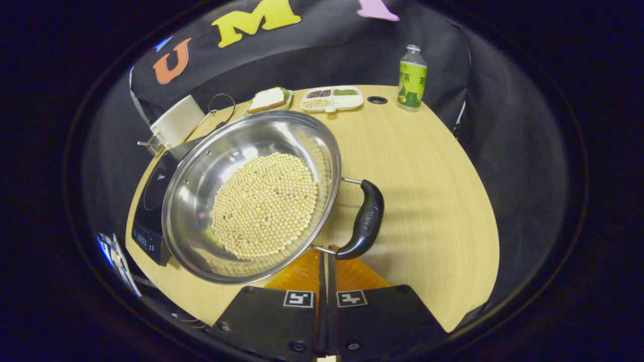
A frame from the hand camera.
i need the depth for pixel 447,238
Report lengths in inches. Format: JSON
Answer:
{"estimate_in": 5.9}
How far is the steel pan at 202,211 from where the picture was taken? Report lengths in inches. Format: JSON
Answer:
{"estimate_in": 8.5}
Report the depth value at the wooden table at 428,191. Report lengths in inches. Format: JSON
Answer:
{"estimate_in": 7.6}
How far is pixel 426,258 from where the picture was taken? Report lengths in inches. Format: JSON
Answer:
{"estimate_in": 5.7}
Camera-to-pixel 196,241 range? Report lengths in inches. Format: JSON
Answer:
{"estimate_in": 6.7}
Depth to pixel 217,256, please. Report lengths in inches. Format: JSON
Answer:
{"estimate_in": 6.3}
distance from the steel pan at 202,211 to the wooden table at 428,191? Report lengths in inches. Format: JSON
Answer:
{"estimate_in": 14.1}
